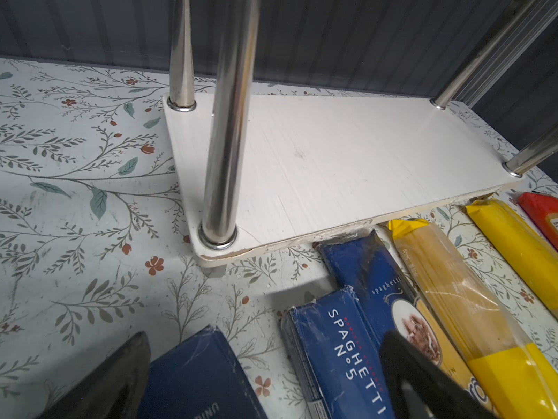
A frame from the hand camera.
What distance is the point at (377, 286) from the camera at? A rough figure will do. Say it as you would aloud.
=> twenty-four centimetres
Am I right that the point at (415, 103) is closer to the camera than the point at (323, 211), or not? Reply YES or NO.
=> NO
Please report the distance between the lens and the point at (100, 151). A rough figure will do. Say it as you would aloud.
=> twenty-seven centimetres
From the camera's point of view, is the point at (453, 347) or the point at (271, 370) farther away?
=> the point at (453, 347)
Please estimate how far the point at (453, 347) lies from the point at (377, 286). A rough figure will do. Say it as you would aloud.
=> ten centimetres
